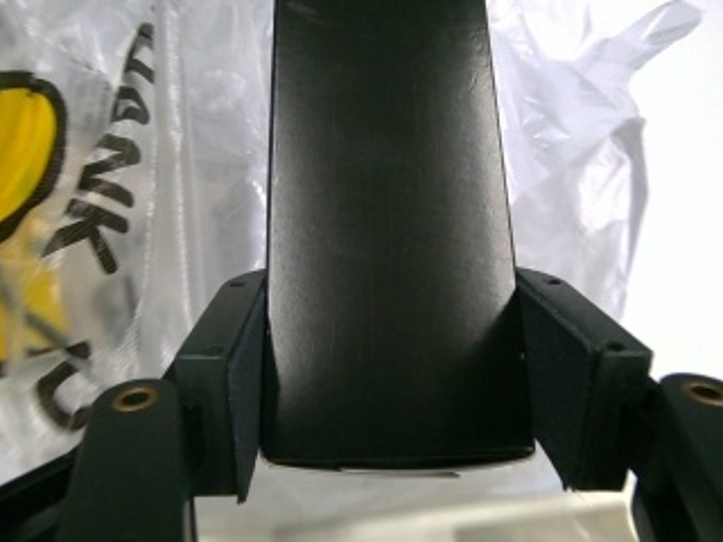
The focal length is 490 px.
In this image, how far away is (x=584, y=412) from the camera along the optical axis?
0.072 metres

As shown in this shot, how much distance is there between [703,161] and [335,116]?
29.3 cm

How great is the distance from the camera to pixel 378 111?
0.341 ft

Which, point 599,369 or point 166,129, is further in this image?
point 166,129

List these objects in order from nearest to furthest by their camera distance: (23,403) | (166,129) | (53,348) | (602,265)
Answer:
(23,403) → (53,348) → (166,129) → (602,265)

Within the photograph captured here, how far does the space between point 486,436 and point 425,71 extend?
77 mm

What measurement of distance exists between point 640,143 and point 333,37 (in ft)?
0.814

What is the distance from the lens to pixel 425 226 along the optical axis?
0.095 m

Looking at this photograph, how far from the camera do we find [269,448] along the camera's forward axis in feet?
0.276

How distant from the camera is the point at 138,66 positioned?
0.179 m

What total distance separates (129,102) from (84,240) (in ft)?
0.178

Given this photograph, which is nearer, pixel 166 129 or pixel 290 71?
pixel 290 71

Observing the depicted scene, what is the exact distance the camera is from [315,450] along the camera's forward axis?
84 mm

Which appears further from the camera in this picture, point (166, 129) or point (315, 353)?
point (166, 129)

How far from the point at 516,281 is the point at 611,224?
0.684 ft

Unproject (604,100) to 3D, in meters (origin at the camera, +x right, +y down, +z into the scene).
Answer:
(0.143, -0.101, 0.292)

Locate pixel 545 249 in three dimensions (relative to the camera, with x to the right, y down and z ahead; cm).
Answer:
(9.2, -1.1, 24.8)

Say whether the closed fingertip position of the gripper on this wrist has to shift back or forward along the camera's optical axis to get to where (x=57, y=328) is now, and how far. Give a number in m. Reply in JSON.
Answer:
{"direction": "forward", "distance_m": 0.041}

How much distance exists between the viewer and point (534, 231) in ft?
0.817

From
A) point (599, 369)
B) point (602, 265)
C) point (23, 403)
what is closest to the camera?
point (599, 369)

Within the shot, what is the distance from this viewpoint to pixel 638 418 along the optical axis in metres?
0.070

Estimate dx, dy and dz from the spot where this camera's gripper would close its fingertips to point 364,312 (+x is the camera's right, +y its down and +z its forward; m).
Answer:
(-0.005, -0.001, -0.022)

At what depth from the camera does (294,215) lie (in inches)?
3.76

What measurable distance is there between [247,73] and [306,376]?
0.619 feet

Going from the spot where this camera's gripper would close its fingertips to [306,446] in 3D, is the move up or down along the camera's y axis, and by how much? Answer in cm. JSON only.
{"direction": "down", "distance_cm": 2.2}

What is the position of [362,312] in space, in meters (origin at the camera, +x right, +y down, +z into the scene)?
(0.000, 0.008, 0.090)

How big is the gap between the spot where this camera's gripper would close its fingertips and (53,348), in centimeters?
11.3
